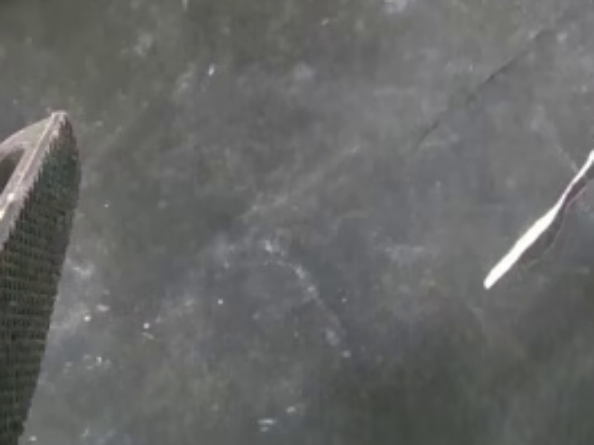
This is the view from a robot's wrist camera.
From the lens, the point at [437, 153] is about 27.2 cm away.
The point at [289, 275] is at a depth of 26.3 cm.
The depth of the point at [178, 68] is 25.9 cm.
